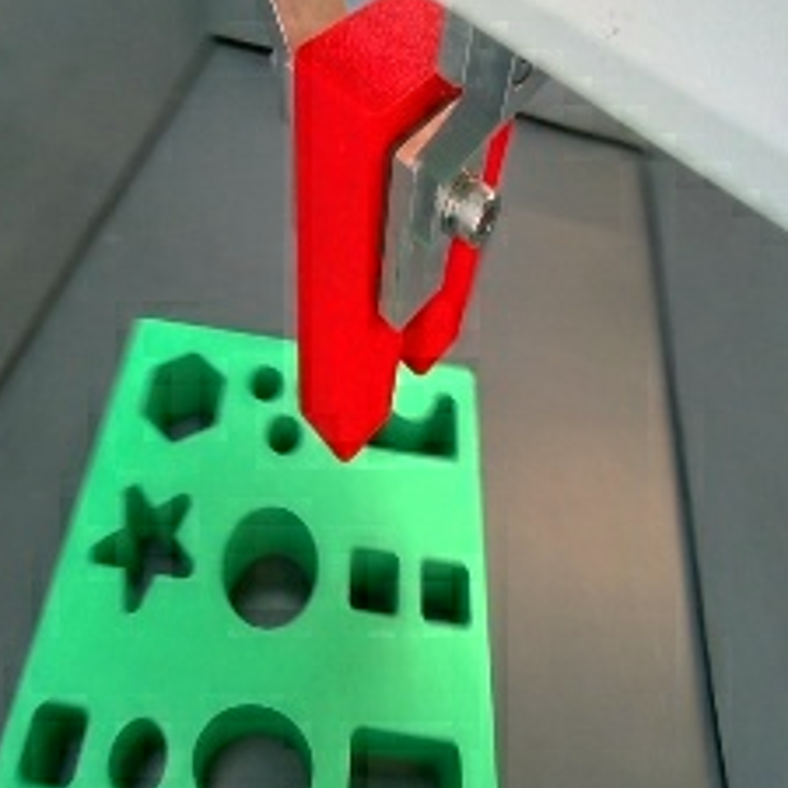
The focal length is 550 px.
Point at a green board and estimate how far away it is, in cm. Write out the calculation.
Pixel: (222, 583)
Edge pixels: (61, 563), (485, 563)
Apparent size = 485 − 61 = 424 px
True size ≈ 23.1 cm
Distance = focal length × true size / apparent size = 550 × 23.1 / 424 = 30.0 cm
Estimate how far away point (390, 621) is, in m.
0.288
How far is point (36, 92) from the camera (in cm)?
45.4
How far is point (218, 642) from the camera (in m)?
0.277
